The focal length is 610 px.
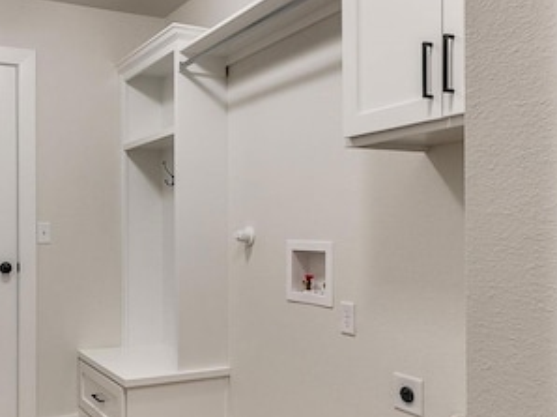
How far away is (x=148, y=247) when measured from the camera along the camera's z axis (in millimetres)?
3532

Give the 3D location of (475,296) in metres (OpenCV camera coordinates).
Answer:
(0.27, 0.13, 0.92)

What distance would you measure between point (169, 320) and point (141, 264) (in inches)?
14.5

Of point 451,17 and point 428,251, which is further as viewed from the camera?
point 428,251

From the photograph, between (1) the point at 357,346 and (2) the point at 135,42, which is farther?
(2) the point at 135,42

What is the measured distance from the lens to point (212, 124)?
9.83 ft

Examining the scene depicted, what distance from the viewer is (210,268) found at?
296 centimetres

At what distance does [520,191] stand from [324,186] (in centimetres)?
160

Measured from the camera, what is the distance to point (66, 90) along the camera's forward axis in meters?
3.33

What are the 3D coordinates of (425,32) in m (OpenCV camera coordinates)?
(0.36, -0.45, 1.67)

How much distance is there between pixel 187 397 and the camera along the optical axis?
2869 millimetres

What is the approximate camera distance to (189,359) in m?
2.88

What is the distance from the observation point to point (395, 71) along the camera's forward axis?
1.75 m

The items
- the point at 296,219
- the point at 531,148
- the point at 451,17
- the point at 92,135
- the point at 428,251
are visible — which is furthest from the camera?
the point at 92,135

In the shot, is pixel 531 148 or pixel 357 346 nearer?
pixel 531 148

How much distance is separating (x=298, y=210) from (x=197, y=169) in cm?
63

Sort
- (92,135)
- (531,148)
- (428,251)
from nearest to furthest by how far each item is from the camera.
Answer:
(531,148), (428,251), (92,135)

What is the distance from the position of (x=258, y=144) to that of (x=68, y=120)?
1226 mm

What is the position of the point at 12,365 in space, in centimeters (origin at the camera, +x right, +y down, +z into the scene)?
(-144, 85, 308)

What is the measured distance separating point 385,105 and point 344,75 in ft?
0.65

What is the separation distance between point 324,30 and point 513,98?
1.67 meters

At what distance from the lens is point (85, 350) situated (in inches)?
129

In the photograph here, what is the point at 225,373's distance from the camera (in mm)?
2964
